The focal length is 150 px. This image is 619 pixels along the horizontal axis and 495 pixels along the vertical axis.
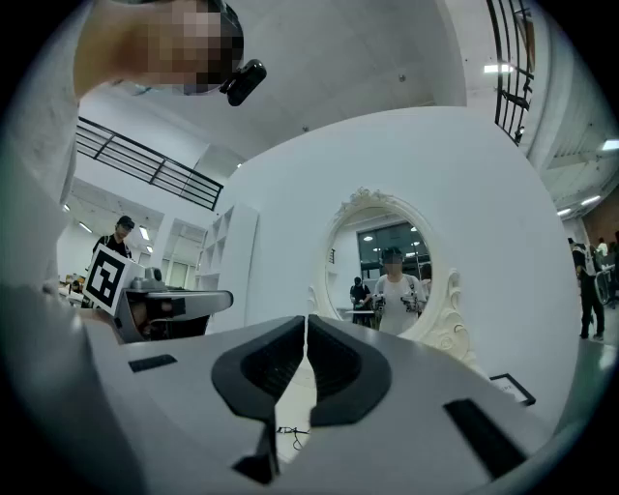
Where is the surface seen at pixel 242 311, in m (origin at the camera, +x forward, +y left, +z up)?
(1.038, 0.538, -0.531)

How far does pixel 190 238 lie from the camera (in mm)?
3101

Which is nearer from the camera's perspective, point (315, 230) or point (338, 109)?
point (315, 230)

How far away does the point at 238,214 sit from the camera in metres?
1.213

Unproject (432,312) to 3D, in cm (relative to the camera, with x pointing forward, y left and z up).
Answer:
(37.4, -40.5, -22.5)

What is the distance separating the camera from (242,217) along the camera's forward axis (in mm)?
1237

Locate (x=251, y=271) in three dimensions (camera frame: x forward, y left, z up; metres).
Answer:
(1.149, 0.481, -0.218)

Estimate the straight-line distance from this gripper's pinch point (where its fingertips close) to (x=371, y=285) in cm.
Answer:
57.1

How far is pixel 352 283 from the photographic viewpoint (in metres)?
0.649

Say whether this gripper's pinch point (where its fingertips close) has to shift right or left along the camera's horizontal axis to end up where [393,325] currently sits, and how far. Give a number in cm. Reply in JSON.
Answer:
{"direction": "right", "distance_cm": 32.3}

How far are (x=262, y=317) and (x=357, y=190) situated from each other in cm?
97.7

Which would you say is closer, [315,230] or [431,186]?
[431,186]

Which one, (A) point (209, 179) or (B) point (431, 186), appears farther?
(A) point (209, 179)

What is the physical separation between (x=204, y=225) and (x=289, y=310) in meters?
3.049

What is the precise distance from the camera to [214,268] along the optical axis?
43.30 inches

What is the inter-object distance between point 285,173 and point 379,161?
0.867m

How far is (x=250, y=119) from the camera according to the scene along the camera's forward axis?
3.409m

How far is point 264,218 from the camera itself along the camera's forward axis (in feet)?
4.147

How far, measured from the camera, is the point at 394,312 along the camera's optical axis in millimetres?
492

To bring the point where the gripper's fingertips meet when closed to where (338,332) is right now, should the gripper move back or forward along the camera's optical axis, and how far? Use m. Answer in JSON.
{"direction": "back", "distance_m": 0.027}

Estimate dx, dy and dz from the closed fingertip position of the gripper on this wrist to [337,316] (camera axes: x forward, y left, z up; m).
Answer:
(0.503, -0.127, -0.268)

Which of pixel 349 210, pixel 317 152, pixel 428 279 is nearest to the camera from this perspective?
pixel 428 279

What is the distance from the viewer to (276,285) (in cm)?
91.8

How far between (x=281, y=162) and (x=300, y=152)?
10.17 inches

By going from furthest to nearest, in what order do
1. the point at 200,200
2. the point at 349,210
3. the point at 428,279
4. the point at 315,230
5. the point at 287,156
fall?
the point at 200,200 → the point at 287,156 → the point at 315,230 → the point at 349,210 → the point at 428,279

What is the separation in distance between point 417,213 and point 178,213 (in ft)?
12.087

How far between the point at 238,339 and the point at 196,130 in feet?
17.906
